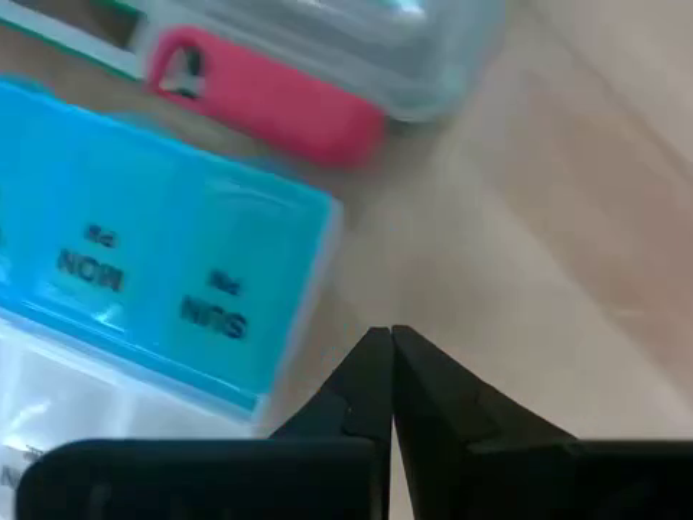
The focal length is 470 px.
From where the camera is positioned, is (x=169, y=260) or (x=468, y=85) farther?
(x=468, y=85)

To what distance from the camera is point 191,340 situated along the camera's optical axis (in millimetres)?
91

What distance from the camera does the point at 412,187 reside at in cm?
11.5

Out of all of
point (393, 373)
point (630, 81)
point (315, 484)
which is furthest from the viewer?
point (630, 81)

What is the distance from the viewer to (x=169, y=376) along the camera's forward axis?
9.1 cm

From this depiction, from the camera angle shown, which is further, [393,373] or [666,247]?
[666,247]

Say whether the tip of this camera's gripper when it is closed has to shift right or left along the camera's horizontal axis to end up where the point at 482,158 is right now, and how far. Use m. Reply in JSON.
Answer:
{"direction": "right", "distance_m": 0.023}

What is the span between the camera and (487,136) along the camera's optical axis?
0.368 ft

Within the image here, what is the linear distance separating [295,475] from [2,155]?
0.090 m

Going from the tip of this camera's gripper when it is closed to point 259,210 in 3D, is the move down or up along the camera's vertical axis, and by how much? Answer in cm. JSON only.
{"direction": "up", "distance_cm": 2.9}

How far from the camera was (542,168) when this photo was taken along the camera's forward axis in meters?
0.111

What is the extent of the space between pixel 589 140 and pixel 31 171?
120 millimetres

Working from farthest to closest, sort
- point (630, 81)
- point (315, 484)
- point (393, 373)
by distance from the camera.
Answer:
point (630, 81) → point (393, 373) → point (315, 484)

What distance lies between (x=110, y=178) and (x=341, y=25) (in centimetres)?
5.2

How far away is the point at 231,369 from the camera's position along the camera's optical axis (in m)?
0.091

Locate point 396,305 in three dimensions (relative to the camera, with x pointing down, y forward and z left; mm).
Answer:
(11, 118, -12)

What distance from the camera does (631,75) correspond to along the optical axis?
10.7 centimetres

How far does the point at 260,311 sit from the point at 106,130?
45mm

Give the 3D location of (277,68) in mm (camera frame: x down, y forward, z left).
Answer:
(-31, 76, 11)

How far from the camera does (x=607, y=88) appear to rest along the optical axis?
0.355ft

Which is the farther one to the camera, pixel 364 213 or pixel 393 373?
pixel 364 213

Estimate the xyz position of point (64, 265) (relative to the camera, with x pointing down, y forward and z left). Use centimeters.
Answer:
(0.1, 9.0, 5.5)

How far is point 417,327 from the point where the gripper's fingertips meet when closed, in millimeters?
12

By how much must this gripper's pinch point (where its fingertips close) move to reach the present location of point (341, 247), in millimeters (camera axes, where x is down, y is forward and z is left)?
(-22, 10, 12)

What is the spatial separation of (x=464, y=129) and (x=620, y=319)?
0.193 ft

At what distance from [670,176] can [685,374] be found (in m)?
0.047

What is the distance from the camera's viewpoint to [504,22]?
0.110 m
